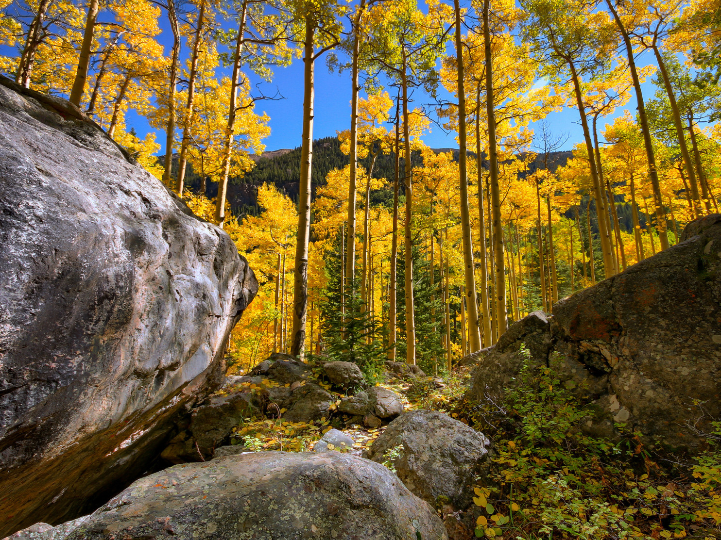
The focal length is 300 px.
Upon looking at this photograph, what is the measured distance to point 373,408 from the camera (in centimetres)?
443

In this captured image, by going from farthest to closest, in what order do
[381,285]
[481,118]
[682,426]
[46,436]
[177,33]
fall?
[381,285], [481,118], [177,33], [682,426], [46,436]

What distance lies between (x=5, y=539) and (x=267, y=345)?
16.9m

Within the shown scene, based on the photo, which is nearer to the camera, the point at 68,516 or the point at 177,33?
the point at 68,516

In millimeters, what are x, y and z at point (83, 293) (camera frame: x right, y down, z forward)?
(-1652, 143, 1867)

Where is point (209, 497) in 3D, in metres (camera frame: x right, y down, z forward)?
(-0.75, 1.13, 1.53)

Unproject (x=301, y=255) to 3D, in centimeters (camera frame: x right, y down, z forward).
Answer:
(-115, -27, 598)

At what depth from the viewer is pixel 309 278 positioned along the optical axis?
55.3ft

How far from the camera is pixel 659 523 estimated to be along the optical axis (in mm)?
2052

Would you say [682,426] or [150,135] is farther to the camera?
[150,135]

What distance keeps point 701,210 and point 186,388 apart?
12296 millimetres

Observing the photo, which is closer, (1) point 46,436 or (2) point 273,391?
(1) point 46,436

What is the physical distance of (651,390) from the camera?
2.85m

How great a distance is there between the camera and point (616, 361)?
316cm

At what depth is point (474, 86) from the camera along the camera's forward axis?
8941mm

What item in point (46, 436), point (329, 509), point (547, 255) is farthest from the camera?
point (547, 255)

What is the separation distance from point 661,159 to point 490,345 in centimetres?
996

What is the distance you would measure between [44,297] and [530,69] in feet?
35.7

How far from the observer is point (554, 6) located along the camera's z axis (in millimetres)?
7185

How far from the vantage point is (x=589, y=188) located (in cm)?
1252

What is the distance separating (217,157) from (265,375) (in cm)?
593

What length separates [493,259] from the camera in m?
12.1

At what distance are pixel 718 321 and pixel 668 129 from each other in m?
9.87
